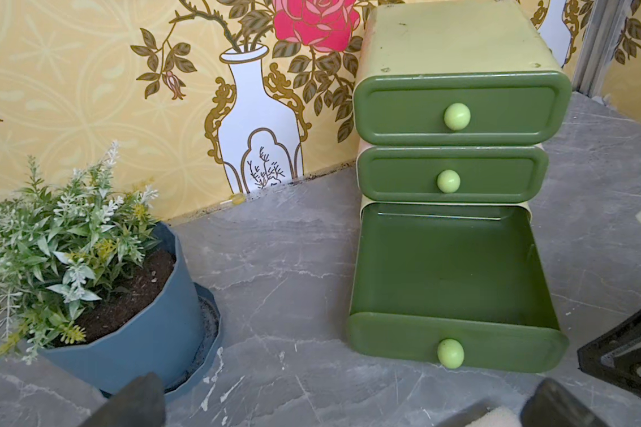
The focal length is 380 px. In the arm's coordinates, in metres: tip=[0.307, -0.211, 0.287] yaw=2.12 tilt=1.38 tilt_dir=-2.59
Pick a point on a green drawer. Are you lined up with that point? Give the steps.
Green drawer: pixel (498, 173)
Going straight down, the gripper lands: below the image
Offset right in the image ≈ 0.153 m
Offset up in the image ≈ 0.259 m
Image right, in the arm's axes = (cos(yaw), sin(yaw)) = (cos(2.12), sin(2.12)) = (-0.522, 0.853)
Image up, in the arm's axes = (-sin(yaw), cos(yaw)) = (-0.853, -0.522)
Move = offset right × image right + offset up × image up = 0.153 × (-0.522, 0.853) + 0.259 × (-0.853, -0.522) = (-0.301, -0.005) m
Target = tip + move = (0.307, -0.211) + (-0.301, -0.005) = (0.006, -0.216) m
Distance to move = √((-0.301)² + (-0.005)²) = 0.301 m
Lined up (within 0.02 m)? 0.301 ≥ 0.02, so no
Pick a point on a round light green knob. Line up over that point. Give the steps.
Round light green knob: pixel (456, 117)
Going straight down, the gripper lands: below the image
Offset right in the image ≈ 0.107 m
Offset up in the image ≈ 0.269 m
Image right, in the arm's axes = (cos(yaw), sin(yaw)) = (cos(2.12), sin(2.12)) = (-0.522, 0.853)
Image up, in the arm's axes = (-sin(yaw), cos(yaw)) = (-0.853, -0.522)
Move = offset right × image right + offset up × image up = 0.107 × (-0.522, 0.853) + 0.269 × (-0.853, -0.522) = (-0.285, -0.049) m
Target = tip + move = (0.307, -0.211) + (-0.285, -0.049) = (0.022, -0.260) m
Distance to move = √((-0.285)² + (-0.049)²) = 0.289 m
Already lined up (within 0.02 m)? 0.289 ≥ 0.02, so no
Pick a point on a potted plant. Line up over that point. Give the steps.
Potted plant: pixel (79, 266)
Going straight down, the gripper lands: below the image
Offset right in the image ≈ -0.194 m
Offset up in the image ≈ 0.140 m
Image right, in the arm's axes = (cos(yaw), sin(yaw)) = (cos(2.12), sin(2.12)) = (-0.522, 0.853)
Image up, in the arm's axes = (-sin(yaw), cos(yaw)) = (-0.853, -0.522)
Move = offset right × image right + offset up × image up = -0.194 × (-0.522, 0.853) + 0.140 × (-0.853, -0.522) = (-0.018, -0.239) m
Target = tip + move = (0.307, -0.211) + (-0.018, -0.239) = (0.289, -0.450) m
Distance to move = √((-0.018)² + (-0.239)²) = 0.240 m
Already lined up (within 0.02 m)? 0.240 ≥ 0.02, so no
